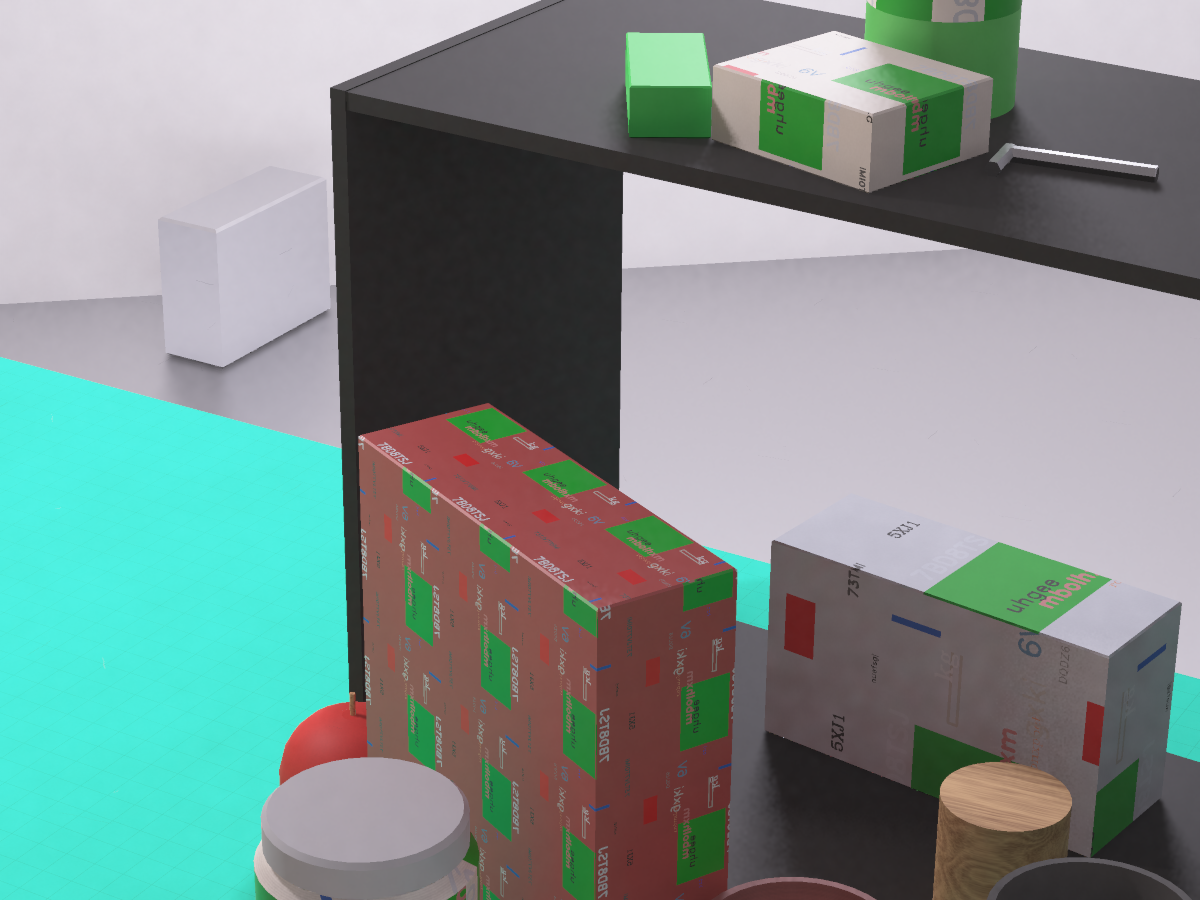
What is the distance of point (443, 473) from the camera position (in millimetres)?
1067

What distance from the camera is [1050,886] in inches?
40.62

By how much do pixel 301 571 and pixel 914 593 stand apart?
1.206ft

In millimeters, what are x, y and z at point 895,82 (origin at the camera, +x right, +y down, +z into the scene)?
(108, -135, 1061)

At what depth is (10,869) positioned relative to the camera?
3.961 feet

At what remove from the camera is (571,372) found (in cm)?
134.2

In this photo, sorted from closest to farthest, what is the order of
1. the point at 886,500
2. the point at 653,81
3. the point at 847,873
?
the point at 653,81
the point at 847,873
the point at 886,500

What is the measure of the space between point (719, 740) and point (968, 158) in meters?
0.24

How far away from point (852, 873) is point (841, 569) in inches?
5.17

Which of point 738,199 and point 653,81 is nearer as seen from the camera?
point 653,81

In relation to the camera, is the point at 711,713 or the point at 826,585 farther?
the point at 826,585

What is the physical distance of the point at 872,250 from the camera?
4.34 m

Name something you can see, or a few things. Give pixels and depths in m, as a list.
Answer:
- hex key (1070, 163): 1.062 m

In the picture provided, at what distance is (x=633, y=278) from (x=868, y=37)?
10.259 feet

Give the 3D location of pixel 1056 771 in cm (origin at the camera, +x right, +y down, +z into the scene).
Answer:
(19.0, 13.4, 120.3)

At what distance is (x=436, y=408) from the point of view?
1252 millimetres

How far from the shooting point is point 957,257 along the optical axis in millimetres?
4337

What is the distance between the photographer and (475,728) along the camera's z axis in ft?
3.51
